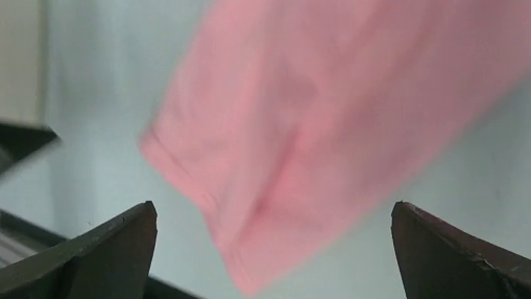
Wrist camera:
What's the lateral misalignment of the pink cloth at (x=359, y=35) relative to the jaws (centimeters)? Count right as positive.
=> 5
Along the line the hand is pointing, how far ahead of the fingertips does the pink cloth lie (centimeters)?
=> 14
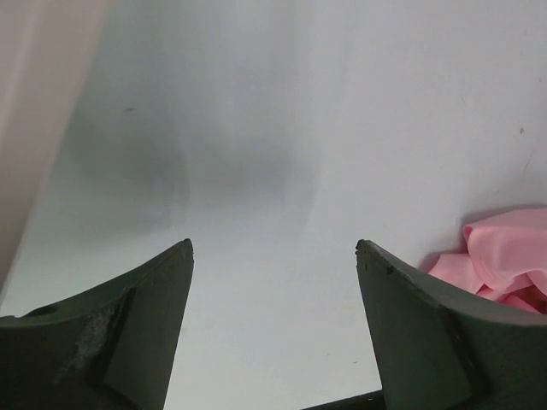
What's the lateral misalignment of the pink cloth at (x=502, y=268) relative to the jaws (centimeters)? Use signs: + is right.
=> 17
Along the line the hand is pointing, how far ahead of the fingertips does the pink cloth lie (centimeters)?
=> 4
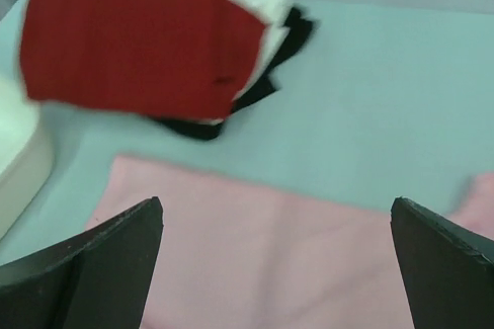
Along the line the hand is pointing, how far ahead of the fingertips does the pink cloth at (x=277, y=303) lie (centimeters)?
=> 5
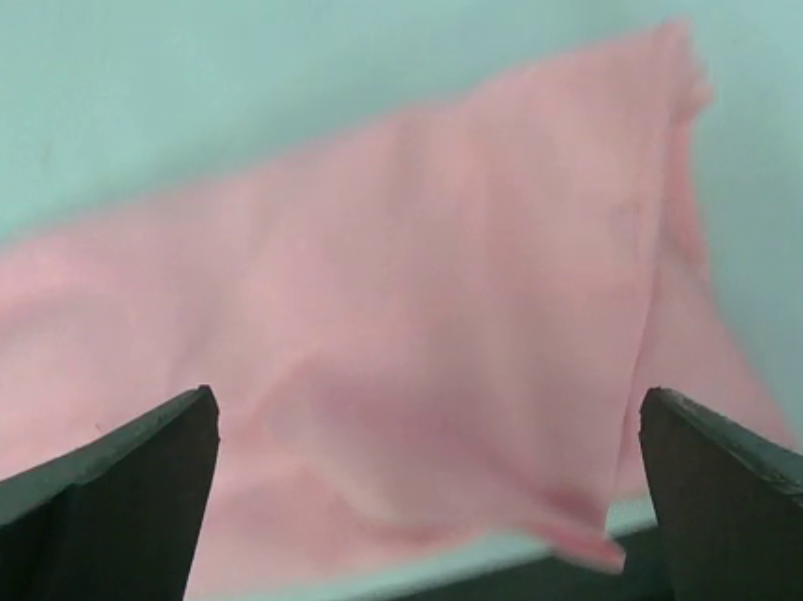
Along the line the hand is pointing, how far ahead of the fingertips does the pink cloth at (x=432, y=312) lie (centimeters)?
=> 12
